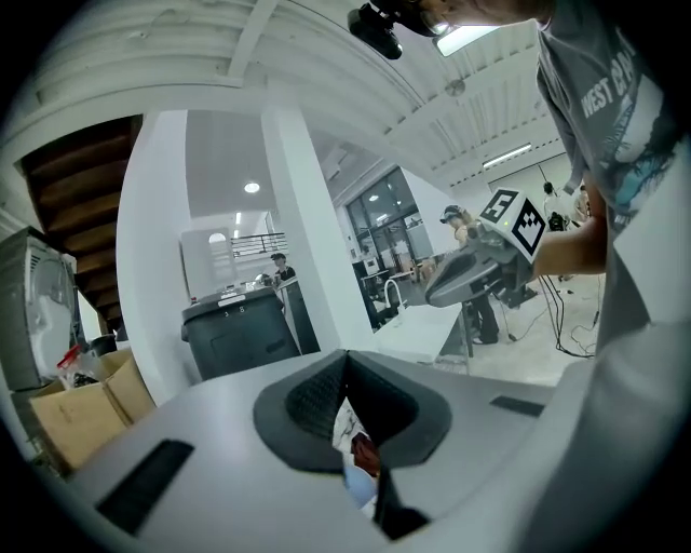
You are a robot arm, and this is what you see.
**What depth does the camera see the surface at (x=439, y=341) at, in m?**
0.74 metres

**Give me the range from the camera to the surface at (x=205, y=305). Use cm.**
59 centimetres

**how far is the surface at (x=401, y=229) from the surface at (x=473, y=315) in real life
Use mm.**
4446 millimetres

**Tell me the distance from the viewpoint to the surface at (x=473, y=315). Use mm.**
1816 millimetres

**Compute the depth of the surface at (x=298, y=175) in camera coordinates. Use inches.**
29 inches

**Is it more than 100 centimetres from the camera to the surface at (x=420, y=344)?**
no

